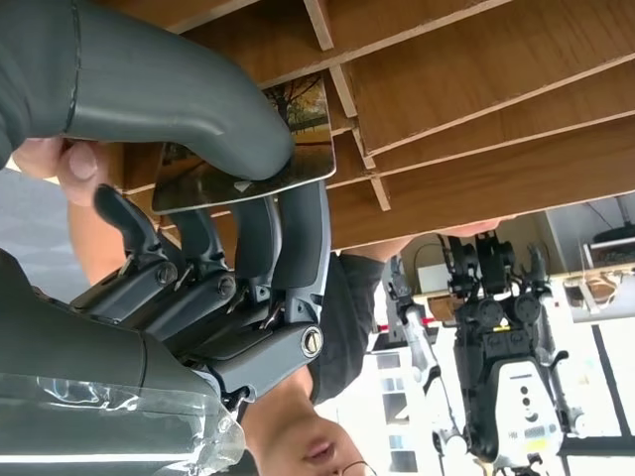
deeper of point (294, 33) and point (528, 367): point (528, 367)
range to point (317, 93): 5.1 inches
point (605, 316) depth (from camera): 102.0 inches
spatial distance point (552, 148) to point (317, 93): 4.0 inches
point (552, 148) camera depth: 6.8 inches
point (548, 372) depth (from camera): 76.3 inches
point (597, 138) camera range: 6.7 inches
